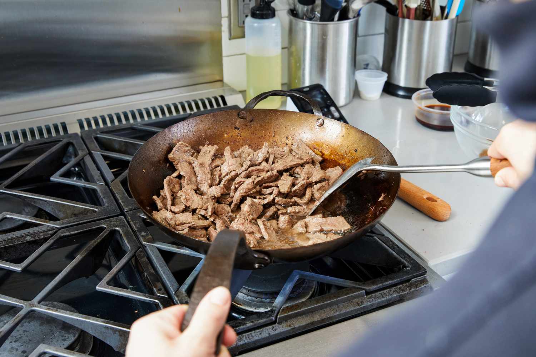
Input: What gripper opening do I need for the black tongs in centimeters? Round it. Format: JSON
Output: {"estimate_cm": 5}
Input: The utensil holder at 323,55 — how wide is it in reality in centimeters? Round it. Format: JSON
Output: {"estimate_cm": 13}
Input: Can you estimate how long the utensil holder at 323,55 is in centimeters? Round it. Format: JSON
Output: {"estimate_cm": 19}
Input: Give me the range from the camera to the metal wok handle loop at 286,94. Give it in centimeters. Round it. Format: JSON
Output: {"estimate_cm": 108}
